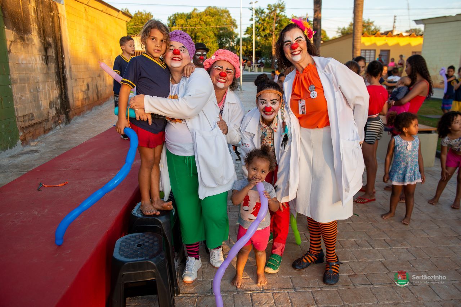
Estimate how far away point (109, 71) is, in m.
3.162
